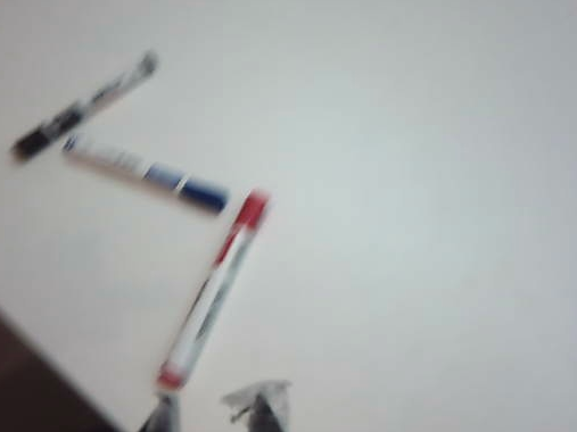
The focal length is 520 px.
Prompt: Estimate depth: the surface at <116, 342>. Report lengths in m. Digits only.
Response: 0.334

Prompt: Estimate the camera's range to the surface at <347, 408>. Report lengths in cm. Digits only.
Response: 30.5

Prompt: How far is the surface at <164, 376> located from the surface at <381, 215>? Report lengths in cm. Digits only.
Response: 17.9

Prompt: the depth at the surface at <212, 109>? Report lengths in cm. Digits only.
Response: 43.0

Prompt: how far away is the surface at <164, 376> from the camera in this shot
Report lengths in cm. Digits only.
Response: 31.5

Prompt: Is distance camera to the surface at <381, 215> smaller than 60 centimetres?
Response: yes

